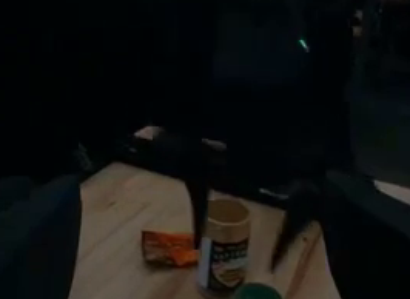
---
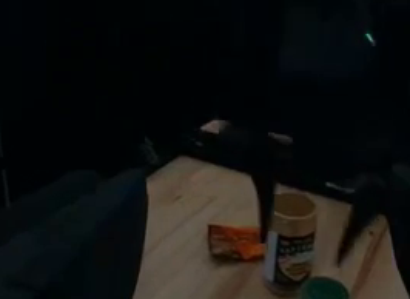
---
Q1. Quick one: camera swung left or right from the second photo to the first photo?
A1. Right.

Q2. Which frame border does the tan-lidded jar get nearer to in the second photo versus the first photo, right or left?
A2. Right.

